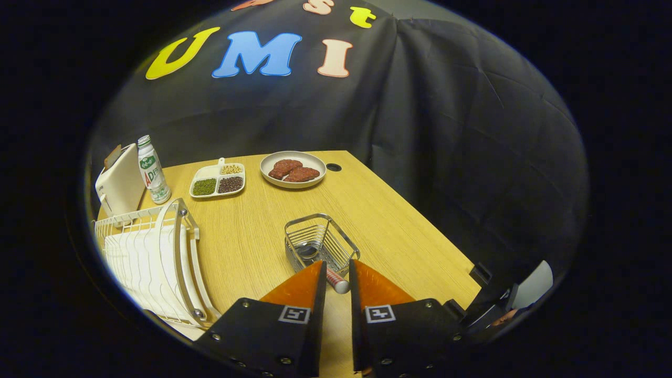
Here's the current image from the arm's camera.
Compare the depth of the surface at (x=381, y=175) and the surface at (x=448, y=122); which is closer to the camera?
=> The surface at (x=448, y=122) is closest.
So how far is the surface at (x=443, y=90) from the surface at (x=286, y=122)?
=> About 76.9 cm.
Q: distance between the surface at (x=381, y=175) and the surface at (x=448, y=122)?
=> I'd say 52.6 cm.
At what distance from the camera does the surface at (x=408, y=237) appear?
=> 36.4 cm from the camera.
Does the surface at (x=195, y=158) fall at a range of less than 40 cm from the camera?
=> No.
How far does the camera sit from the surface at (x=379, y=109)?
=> Estimated at 84.1 cm.
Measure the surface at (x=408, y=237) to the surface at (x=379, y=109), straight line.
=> Approximately 82.3 cm.
